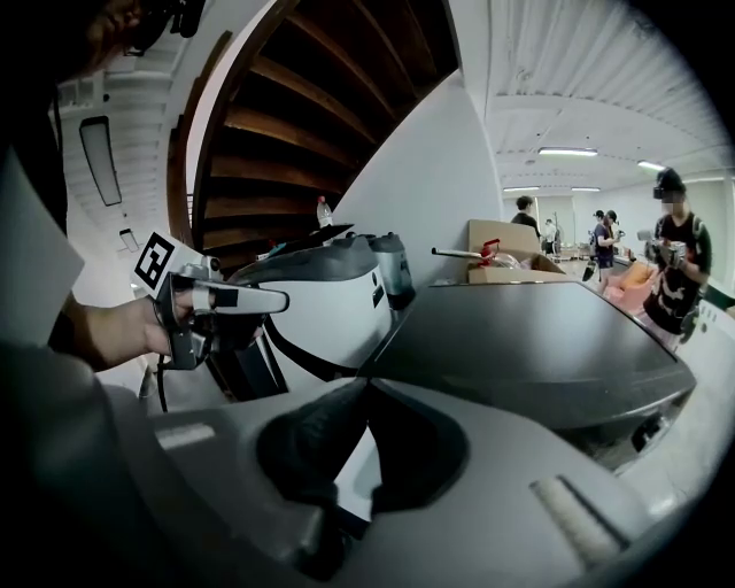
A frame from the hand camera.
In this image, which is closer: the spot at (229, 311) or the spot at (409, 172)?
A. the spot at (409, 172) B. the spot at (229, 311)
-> B
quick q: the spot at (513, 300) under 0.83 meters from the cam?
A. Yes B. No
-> A
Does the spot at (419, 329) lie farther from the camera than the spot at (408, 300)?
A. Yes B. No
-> B
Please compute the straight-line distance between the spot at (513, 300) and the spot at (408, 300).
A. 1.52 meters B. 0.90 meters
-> B
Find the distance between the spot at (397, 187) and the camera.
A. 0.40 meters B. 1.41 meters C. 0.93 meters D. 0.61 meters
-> B
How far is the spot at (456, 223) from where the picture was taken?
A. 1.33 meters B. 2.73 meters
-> A
